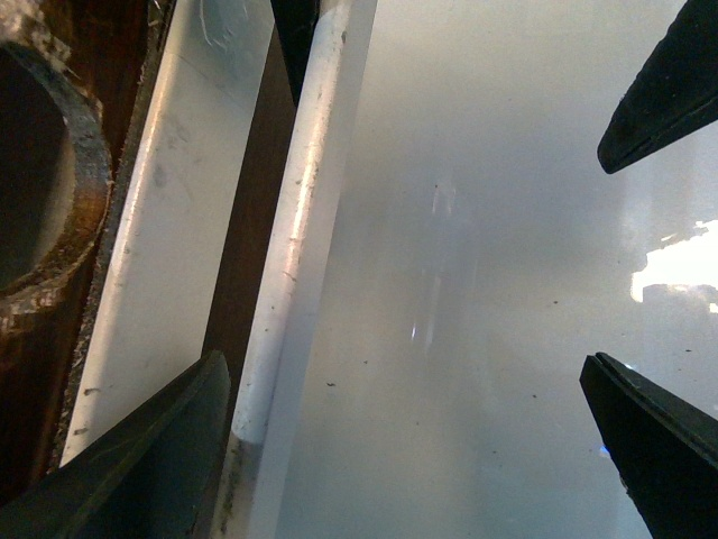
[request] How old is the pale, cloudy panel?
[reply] The photo can't show how old the panel is.
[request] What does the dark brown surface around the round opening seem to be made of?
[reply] Wood
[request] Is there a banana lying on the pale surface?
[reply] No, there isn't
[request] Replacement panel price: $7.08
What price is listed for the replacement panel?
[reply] The replacement panel is listed at $7.08.
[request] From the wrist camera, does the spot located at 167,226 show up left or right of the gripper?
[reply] left
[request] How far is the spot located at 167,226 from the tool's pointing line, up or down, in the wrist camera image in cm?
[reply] up by 3 cm
